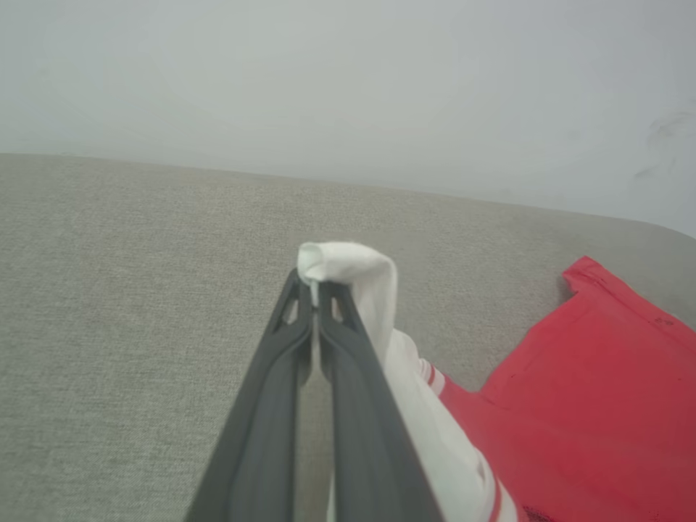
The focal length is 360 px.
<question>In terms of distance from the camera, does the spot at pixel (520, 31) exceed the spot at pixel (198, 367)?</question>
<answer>Yes.</answer>
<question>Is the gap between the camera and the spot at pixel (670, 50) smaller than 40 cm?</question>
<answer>No.</answer>
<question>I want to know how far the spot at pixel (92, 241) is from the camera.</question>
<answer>The camera is separated from the spot at pixel (92, 241) by 26.8 cm.</answer>
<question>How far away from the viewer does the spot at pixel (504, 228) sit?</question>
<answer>The camera's distance to the spot at pixel (504, 228) comes out to 41.6 cm.</answer>
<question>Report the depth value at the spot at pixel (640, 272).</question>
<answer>The spot at pixel (640, 272) has a depth from the camera of 40.3 cm.</answer>
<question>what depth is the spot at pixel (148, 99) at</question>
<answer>The camera sees the spot at pixel (148, 99) at a depth of 50.0 cm.</answer>
